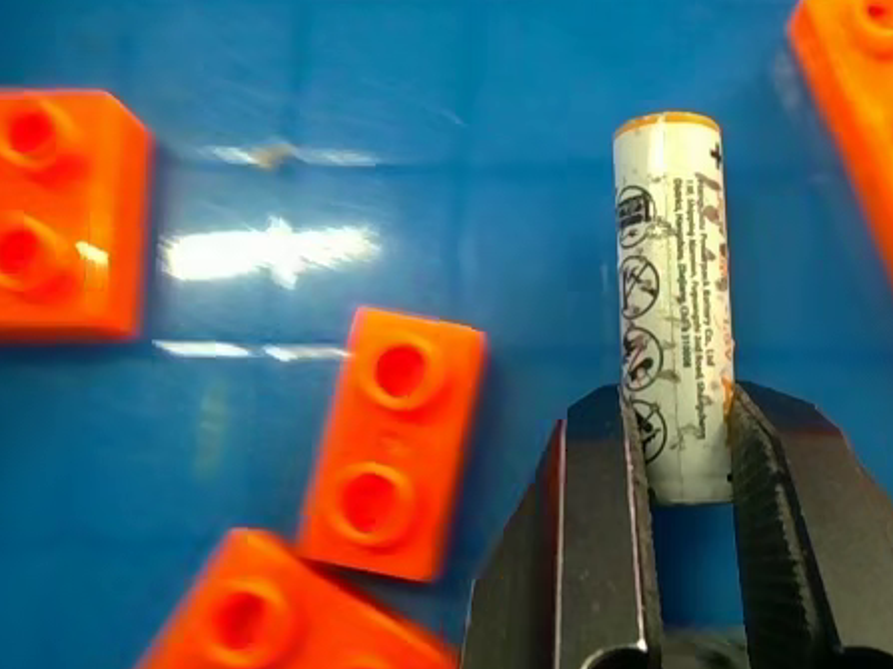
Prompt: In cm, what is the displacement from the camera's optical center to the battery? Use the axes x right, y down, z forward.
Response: (1.4, -0.6, 9.4)

